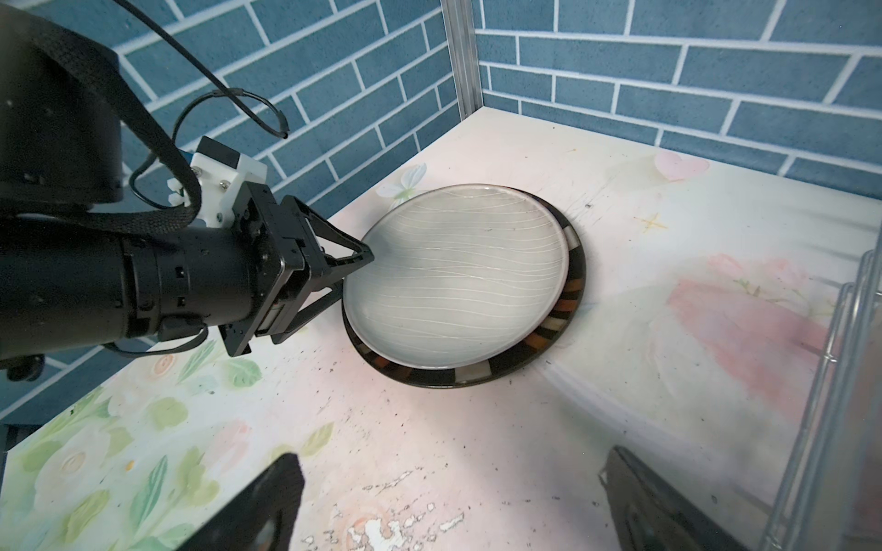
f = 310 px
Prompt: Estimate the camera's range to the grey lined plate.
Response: 0.277 m.

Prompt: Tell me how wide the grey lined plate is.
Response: 0.201 m.

